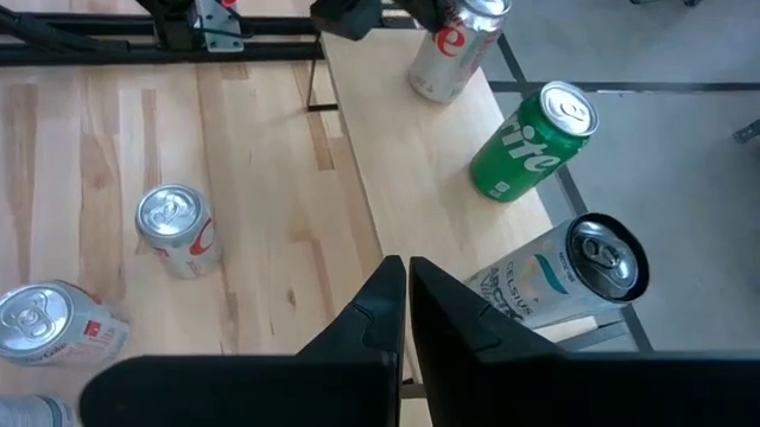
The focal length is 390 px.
1. Suppose a sheet of paper hides the photo's right half. Would most of the tall silver can at (574, 274) be hidden?
Yes.
2. In a depth map from this camera where larger values mean farther, would the silver-and-red can at (453, 49) have a smaller value than the tall silver can at (574, 274)?
No.
3. A guess about which side of the tall silver can at (574, 274) the silver-and-red can at (453, 49) is on turned out correct. Which side was guessed, right or left?
Left.
